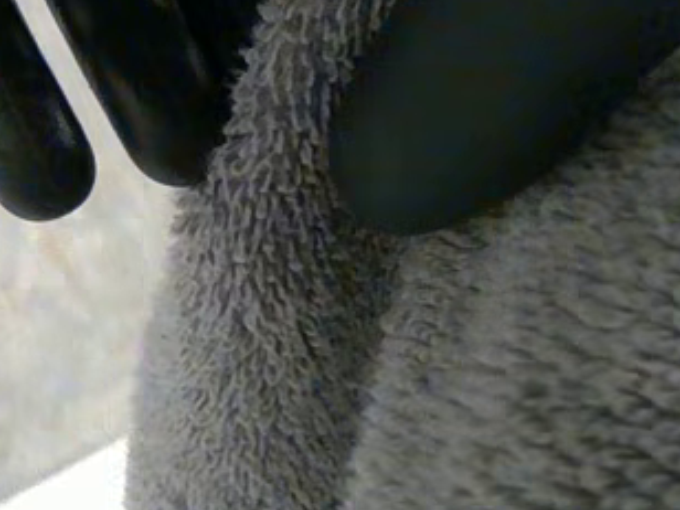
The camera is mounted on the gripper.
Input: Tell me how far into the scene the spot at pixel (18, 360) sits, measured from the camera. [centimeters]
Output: It's about 59.3 cm away.
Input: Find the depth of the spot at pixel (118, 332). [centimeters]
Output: About 62.1 cm from the camera.
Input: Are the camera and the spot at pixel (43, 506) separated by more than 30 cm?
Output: Yep
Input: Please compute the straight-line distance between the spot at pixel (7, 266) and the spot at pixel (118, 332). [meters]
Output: I get 0.091 m.
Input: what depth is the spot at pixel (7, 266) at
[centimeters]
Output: Somewhere near 58.3 cm.
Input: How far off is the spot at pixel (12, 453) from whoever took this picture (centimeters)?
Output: Maybe 59.8 cm.
